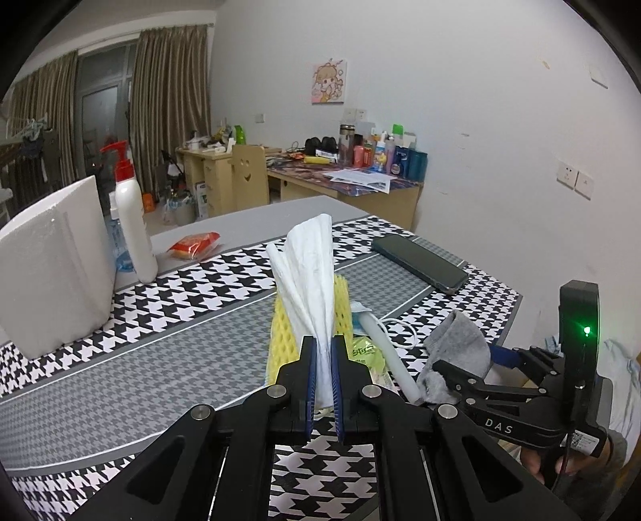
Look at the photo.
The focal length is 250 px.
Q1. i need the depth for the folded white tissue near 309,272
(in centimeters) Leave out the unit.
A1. 14.1

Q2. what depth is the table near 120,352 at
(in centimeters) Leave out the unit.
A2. 19.1

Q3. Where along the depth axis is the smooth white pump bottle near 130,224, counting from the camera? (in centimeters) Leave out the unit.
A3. 23.7

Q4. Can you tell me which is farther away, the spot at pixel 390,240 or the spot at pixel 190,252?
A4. spot at pixel 390,240

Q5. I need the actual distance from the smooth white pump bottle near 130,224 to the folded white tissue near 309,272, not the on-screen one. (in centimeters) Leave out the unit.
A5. 26.1

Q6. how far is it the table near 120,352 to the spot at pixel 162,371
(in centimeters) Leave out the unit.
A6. 6.6

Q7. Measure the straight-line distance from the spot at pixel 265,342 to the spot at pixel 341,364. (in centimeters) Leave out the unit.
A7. 15.3

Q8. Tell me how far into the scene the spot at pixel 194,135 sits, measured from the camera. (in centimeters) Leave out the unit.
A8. 257.3

